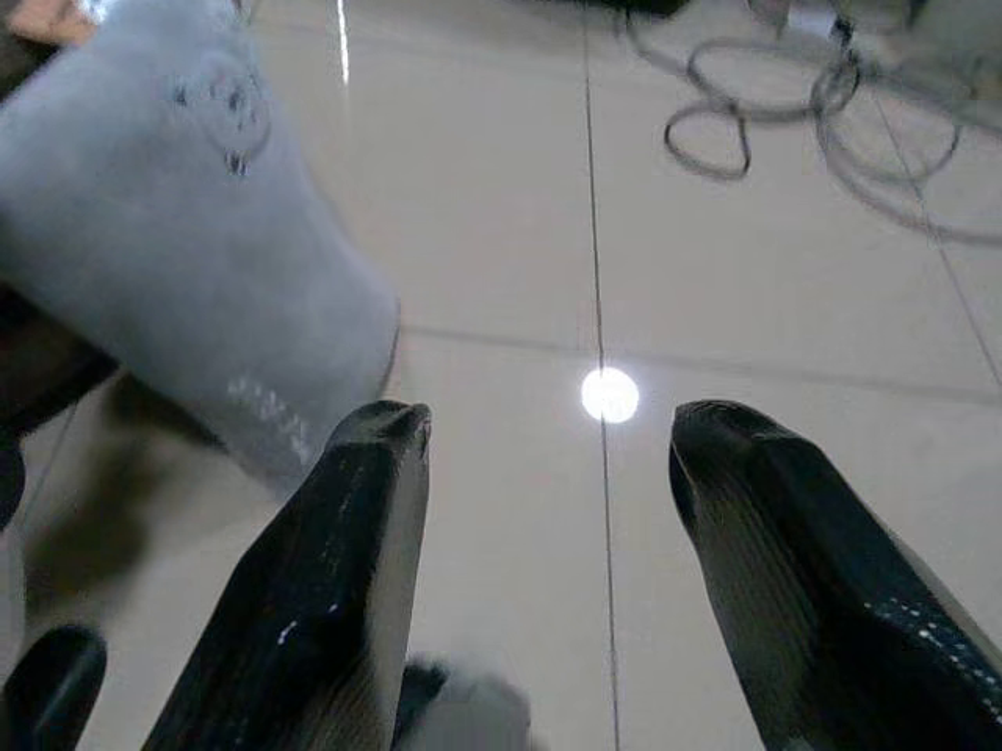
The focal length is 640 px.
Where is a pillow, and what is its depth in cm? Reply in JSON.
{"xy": [180, 282], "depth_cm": 44.4}
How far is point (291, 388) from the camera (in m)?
0.552
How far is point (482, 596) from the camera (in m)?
0.620
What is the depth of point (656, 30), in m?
1.150
